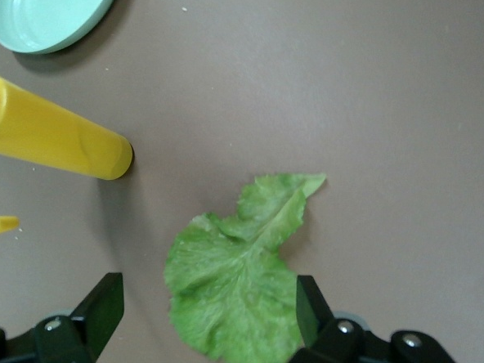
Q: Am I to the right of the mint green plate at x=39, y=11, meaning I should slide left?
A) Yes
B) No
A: A
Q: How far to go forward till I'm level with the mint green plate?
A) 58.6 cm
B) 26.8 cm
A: B
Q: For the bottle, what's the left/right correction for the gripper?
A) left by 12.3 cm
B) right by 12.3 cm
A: A
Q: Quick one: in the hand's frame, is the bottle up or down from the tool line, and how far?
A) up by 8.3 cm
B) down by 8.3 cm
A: A
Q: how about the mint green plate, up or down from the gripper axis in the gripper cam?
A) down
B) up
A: B
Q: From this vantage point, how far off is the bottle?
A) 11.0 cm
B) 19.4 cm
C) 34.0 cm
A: B
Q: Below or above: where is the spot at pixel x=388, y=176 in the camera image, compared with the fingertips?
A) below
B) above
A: B
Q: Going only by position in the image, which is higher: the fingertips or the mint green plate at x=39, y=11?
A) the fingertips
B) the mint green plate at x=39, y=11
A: B
